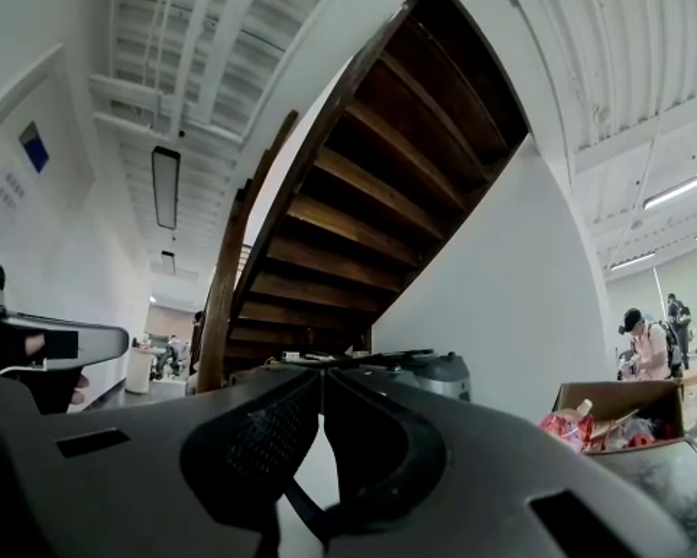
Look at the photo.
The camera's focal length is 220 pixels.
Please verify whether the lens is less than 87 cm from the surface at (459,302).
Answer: no
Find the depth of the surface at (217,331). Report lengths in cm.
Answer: 141.8 cm
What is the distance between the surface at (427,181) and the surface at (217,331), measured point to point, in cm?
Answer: 180.0 cm
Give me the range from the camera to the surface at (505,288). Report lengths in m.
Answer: 1.420 m
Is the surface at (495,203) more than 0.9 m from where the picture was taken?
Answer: yes
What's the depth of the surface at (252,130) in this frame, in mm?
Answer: 1188 mm
